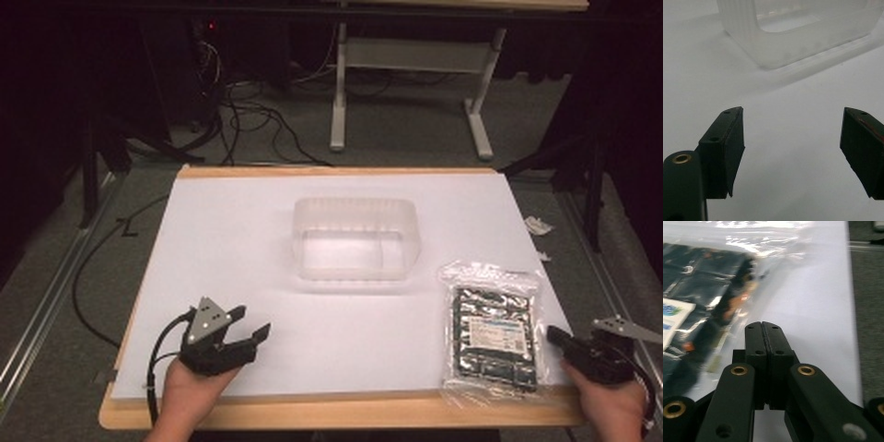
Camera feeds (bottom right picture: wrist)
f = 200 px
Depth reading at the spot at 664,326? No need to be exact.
Approximately 5 in.
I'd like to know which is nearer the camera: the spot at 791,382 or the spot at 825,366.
The spot at 791,382.
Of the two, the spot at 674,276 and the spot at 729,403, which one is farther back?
The spot at 674,276.
